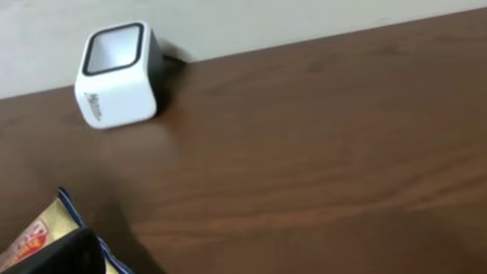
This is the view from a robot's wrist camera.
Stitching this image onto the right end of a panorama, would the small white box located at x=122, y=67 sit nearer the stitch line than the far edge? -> Yes
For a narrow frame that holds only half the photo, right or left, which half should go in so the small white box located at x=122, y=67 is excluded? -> Right
